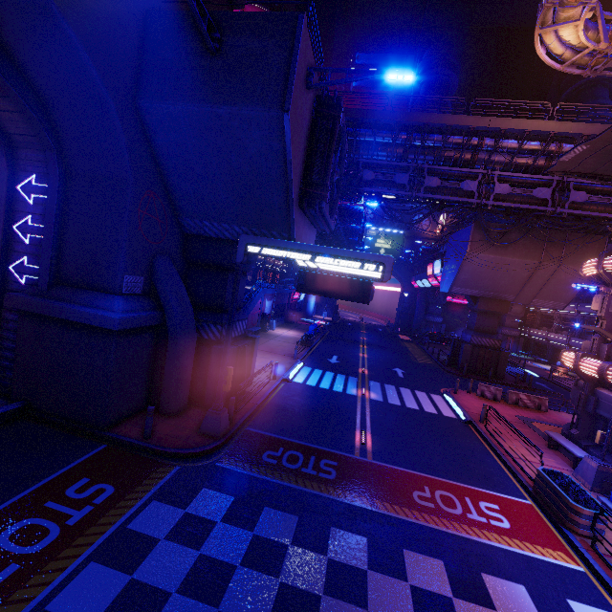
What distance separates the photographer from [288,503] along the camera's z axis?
855 centimetres

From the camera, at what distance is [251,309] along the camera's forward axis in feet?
96.4

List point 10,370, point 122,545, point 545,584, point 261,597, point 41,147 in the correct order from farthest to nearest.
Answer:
1. point 10,370
2. point 41,147
3. point 545,584
4. point 122,545
5. point 261,597

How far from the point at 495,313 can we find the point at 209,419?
28710 millimetres

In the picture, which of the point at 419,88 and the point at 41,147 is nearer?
the point at 41,147

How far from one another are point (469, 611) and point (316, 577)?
3201 mm

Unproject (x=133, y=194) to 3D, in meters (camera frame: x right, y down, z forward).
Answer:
(-5.75, -3.71, 10.19)

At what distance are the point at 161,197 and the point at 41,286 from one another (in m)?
5.10

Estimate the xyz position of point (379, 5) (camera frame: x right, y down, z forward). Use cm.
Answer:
(1588, -6530, 6644)

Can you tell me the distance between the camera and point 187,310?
475 inches

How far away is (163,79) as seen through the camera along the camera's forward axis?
30.8 ft

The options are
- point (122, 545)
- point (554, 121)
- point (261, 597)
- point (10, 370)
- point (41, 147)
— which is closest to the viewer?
point (261, 597)

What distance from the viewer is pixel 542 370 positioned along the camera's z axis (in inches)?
1521

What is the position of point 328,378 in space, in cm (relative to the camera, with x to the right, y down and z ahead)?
(153, 493, 2088)

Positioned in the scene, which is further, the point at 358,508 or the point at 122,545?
the point at 358,508

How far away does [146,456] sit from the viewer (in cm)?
954

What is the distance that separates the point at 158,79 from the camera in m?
9.43

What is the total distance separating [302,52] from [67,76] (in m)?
6.63

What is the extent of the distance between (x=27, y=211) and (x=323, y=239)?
27366 mm

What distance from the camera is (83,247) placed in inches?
414

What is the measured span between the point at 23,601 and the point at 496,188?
29212 mm

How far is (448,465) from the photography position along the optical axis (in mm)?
12086

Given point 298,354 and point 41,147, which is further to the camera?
point 298,354
